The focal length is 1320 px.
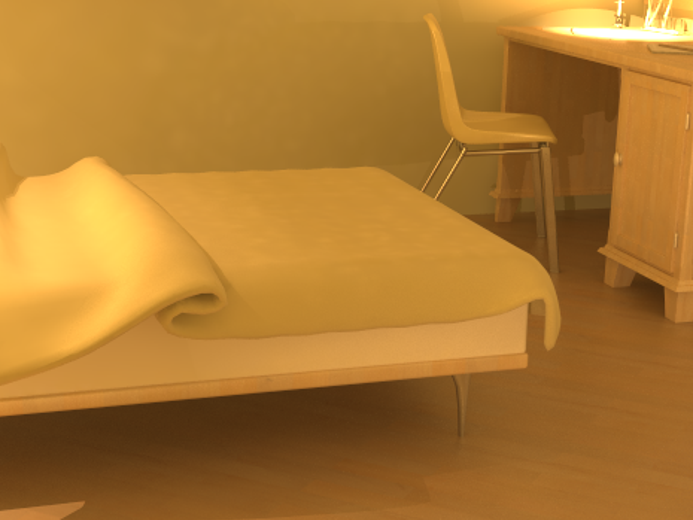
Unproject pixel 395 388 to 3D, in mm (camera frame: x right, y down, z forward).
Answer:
(121, 315, 3234)

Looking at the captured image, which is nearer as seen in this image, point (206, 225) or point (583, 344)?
point (206, 225)

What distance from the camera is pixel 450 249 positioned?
2.84 metres

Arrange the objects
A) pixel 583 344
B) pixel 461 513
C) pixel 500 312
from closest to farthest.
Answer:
pixel 461 513 → pixel 500 312 → pixel 583 344

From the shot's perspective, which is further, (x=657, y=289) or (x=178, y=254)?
(x=657, y=289)

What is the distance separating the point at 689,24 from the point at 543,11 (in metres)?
0.58

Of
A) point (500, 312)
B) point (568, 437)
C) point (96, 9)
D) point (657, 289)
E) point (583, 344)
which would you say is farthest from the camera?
point (96, 9)

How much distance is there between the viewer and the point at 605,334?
3685mm

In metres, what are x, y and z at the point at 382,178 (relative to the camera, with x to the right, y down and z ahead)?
(0.10, -0.22, 3.59)

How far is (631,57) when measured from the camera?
3.95 meters

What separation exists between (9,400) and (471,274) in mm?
951

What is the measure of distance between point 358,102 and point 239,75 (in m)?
0.45

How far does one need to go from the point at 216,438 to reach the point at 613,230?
173 cm

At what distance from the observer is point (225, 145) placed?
4.81m

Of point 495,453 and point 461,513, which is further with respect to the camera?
point 495,453

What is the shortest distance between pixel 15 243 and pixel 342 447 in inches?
31.7

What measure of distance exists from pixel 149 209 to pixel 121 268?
0.92ft

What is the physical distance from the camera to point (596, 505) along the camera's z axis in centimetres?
258

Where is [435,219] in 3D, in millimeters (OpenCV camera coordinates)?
(211, -94, 3124)

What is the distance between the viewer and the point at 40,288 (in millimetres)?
2520

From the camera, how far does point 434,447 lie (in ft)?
9.40

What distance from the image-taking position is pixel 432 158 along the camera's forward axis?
16.6ft

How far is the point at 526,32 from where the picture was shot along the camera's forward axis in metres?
4.68
